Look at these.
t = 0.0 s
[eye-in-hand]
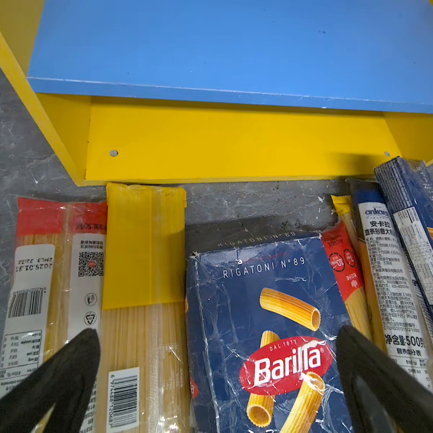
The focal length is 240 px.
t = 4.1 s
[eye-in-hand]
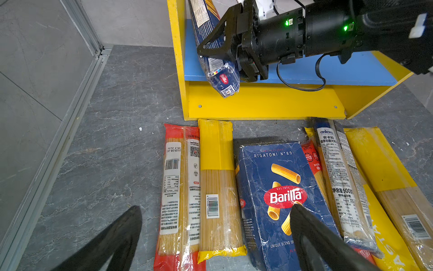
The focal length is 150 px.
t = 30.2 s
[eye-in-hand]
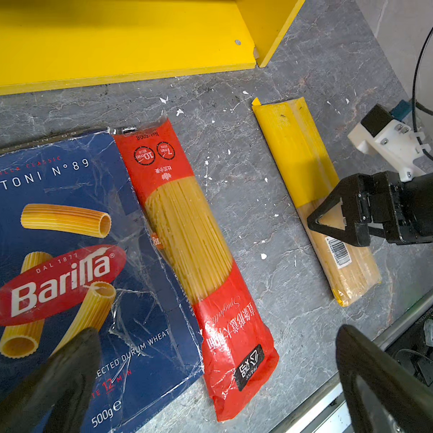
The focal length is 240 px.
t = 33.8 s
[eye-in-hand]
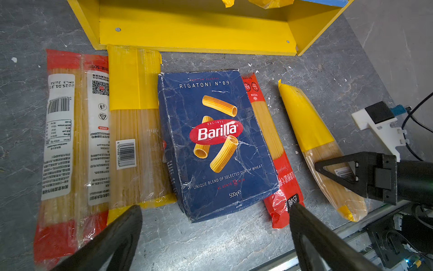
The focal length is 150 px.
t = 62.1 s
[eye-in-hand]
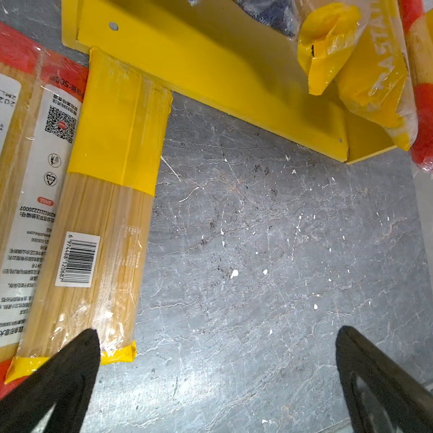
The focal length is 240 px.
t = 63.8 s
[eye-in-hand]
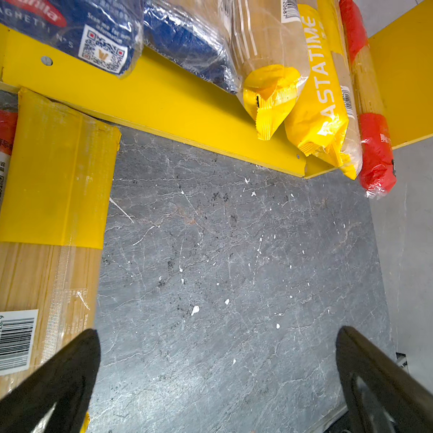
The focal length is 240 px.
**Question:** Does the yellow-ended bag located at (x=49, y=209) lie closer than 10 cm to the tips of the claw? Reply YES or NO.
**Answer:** NO

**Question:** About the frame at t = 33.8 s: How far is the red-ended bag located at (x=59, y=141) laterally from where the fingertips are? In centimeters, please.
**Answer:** Left 20.4 cm

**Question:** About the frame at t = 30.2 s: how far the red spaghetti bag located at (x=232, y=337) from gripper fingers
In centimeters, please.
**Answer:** Roughly 14.6 cm

